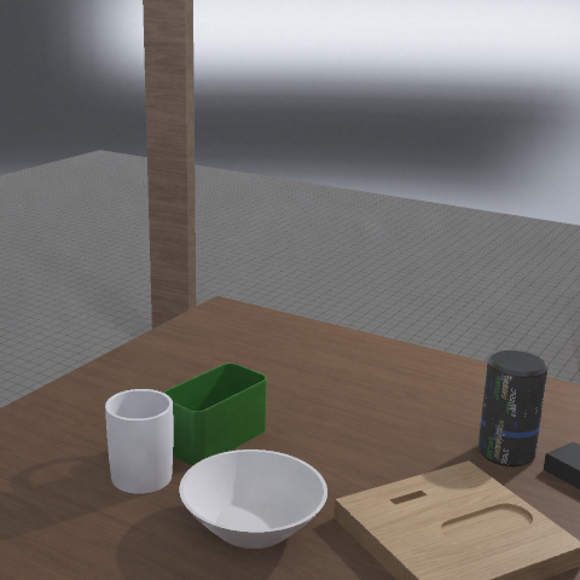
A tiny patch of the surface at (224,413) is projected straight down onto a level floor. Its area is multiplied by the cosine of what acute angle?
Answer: 90°.
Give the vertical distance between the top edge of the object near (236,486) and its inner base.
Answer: 43 millimetres.
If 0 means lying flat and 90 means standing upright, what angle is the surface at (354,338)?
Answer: 0°.
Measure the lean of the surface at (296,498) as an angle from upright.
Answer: 41°.
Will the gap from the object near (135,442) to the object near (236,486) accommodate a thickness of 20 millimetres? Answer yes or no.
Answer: Yes.
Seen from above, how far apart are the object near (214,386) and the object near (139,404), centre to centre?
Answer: 119 millimetres.
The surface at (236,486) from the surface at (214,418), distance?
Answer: 93 millimetres.
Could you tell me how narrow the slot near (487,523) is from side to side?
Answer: 42 millimetres.
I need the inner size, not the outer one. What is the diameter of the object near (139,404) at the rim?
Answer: 66 millimetres.
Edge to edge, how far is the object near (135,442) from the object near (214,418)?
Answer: 18 millimetres.
